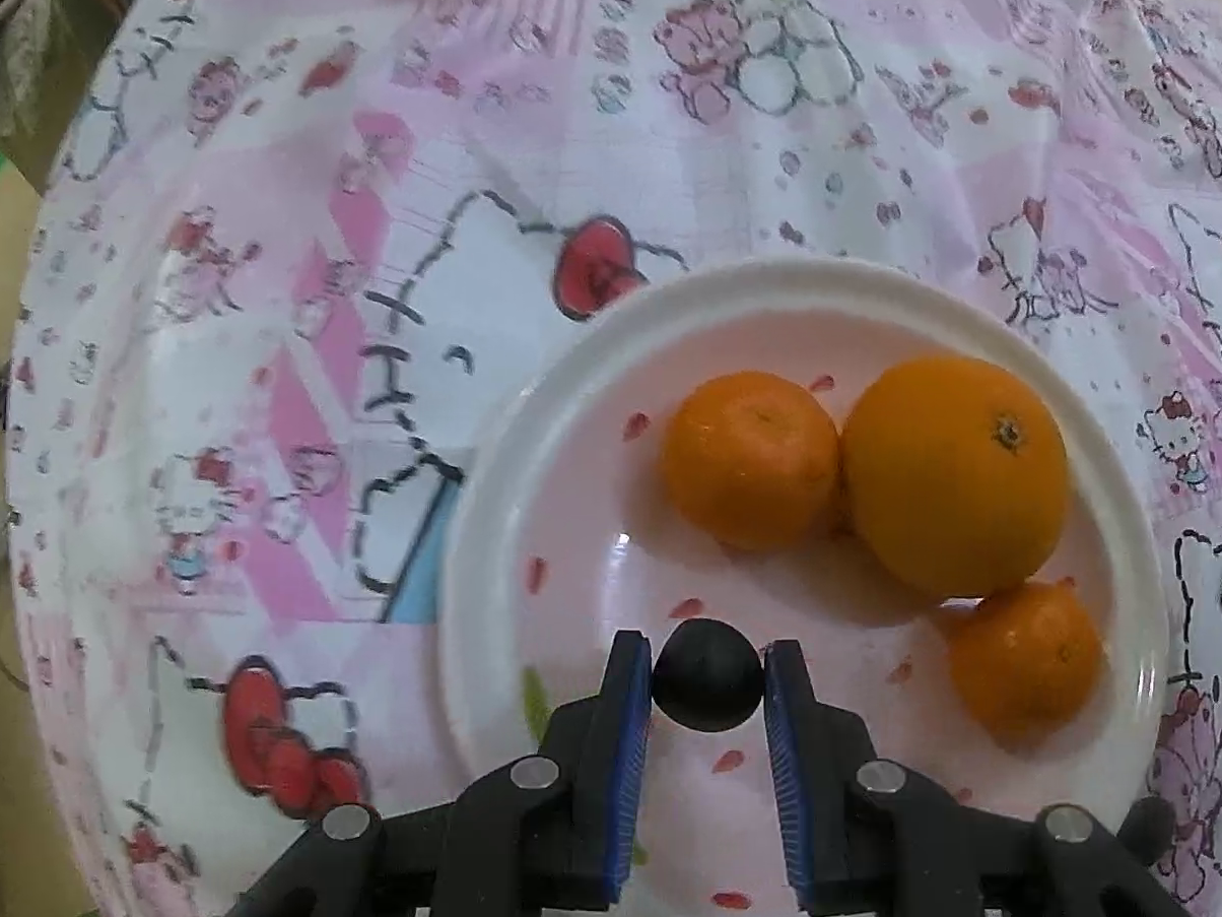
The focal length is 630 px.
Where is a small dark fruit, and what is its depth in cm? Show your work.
Pixel: (708, 685)
Endpoints: (678, 724), (739, 632)
Size in pixels = sqrt((739 - 678)^2 + (724 - 632)^2) = 110 px
Physical size ≈ 2.2 cm
Depth = focal length * physical size / size in pixels = 630 * 2.2 / 110 = 12.6 cm
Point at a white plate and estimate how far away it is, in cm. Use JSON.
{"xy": [539, 457], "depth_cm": 14.7}
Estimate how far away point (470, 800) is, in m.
0.071
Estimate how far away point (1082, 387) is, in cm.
19.2
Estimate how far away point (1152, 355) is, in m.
0.195
